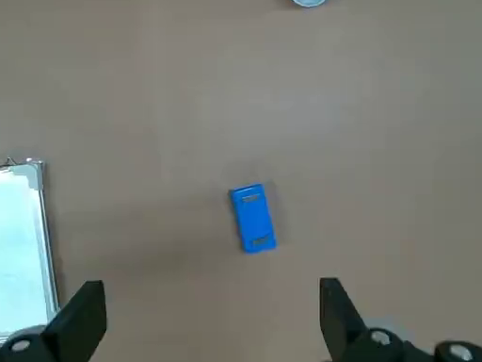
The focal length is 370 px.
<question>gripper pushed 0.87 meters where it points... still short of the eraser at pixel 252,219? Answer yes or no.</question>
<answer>no</answer>
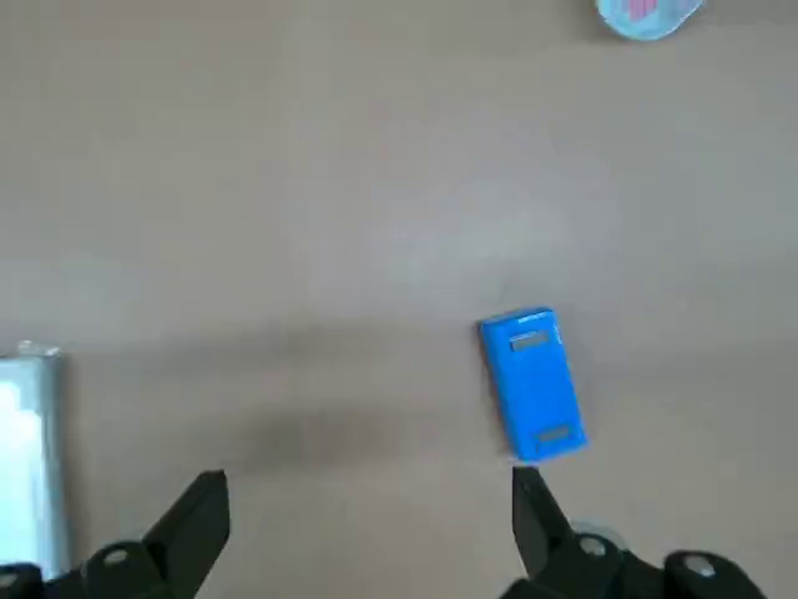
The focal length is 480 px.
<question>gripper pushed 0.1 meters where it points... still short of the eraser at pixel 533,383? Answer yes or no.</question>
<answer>yes</answer>
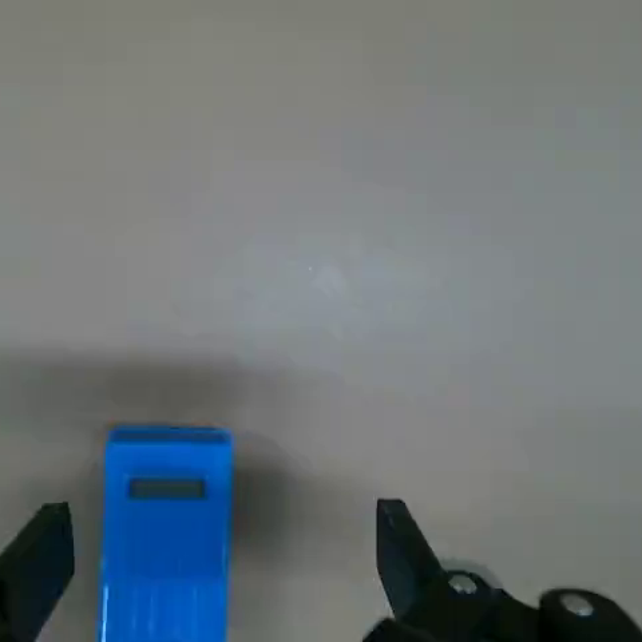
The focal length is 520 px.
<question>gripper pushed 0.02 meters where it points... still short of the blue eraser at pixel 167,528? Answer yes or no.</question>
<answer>yes</answer>
